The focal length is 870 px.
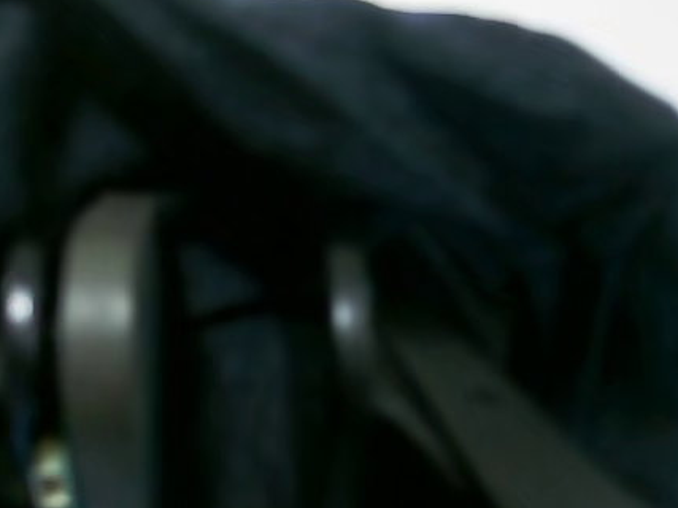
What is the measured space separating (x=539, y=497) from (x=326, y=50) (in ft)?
0.211

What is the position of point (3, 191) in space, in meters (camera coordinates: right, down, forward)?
(-0.040, -0.007, 0.099)

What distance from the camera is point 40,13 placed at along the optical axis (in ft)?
0.344

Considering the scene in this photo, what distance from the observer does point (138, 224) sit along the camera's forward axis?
3.70 inches

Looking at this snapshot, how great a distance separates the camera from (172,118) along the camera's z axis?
11.0 centimetres

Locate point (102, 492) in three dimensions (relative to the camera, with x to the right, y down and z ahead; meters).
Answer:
(-0.026, 0.026, 0.090)

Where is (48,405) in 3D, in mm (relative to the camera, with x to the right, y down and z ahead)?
(-31, 16, 89)

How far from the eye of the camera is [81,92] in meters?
0.109

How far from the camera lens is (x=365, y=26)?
0.386ft

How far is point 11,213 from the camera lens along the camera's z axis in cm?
10.0

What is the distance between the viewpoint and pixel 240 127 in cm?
11.0

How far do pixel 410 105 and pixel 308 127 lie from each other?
15 mm

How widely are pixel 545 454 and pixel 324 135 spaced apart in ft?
0.171

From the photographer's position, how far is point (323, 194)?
0.383 feet

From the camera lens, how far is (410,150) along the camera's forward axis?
12.0 cm
